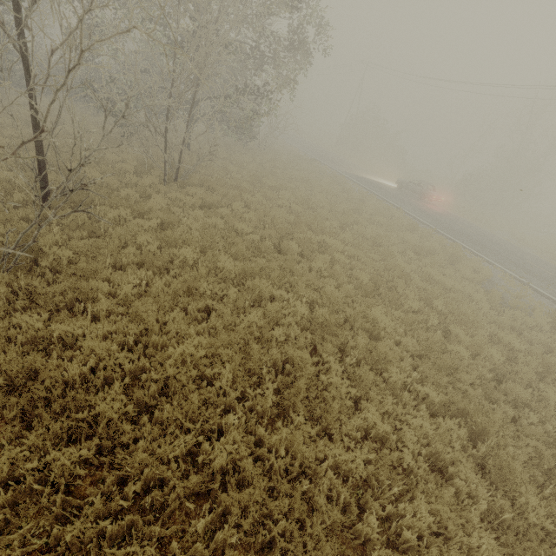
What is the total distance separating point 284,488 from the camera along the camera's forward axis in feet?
11.6

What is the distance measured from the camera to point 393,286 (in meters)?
9.26

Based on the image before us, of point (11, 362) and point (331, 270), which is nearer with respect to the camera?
point (11, 362)

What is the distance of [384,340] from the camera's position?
6.95 m

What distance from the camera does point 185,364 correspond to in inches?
184

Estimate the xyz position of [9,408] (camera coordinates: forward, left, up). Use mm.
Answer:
(3564, 3447, -1676)

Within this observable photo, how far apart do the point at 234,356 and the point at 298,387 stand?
129 centimetres

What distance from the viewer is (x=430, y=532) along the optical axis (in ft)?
12.7

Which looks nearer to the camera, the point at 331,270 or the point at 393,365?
the point at 393,365

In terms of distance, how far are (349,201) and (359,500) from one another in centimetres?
1584

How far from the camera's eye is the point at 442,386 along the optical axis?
5.95 meters

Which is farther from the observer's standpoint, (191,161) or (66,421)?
(191,161)

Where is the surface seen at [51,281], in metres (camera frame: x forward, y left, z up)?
(5.52, 4.50, -0.08)

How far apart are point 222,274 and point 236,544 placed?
5.44m

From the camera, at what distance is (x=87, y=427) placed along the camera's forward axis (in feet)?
12.3

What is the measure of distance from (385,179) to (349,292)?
26.9m

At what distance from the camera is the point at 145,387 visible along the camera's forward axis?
4.14m

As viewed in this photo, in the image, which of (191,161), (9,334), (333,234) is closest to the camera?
(9,334)

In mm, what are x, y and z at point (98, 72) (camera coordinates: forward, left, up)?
(18609, 12009, 13753)

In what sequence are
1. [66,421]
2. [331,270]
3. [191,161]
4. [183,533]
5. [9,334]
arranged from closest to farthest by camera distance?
1. [183,533]
2. [66,421]
3. [9,334]
4. [331,270]
5. [191,161]

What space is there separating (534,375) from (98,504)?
9.34 meters

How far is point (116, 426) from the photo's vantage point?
146 inches
